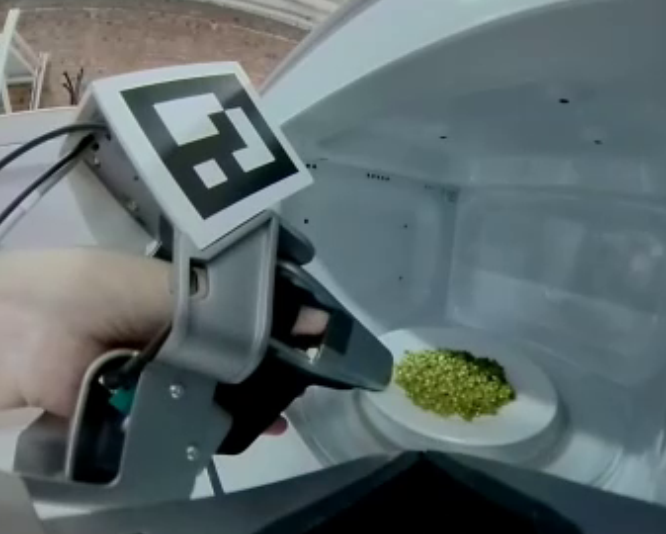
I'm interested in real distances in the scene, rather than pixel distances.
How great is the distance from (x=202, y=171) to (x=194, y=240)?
26 mm

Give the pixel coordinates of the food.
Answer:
(453, 380)

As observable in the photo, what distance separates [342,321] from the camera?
0.145 meters

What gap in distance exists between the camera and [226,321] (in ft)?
0.299

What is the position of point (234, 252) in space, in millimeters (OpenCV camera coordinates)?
(-30, -5, 94)

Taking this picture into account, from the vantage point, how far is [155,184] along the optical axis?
87 mm

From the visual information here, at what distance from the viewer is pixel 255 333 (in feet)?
0.314

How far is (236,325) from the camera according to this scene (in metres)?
0.093

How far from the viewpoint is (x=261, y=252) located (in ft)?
0.328

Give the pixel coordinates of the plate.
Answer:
(512,420)

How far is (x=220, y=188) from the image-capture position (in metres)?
0.097

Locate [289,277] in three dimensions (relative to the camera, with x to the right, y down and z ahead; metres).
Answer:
(-0.018, 0.004, 0.129)

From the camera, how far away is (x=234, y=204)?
0.318 ft

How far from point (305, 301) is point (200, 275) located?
5.7 centimetres
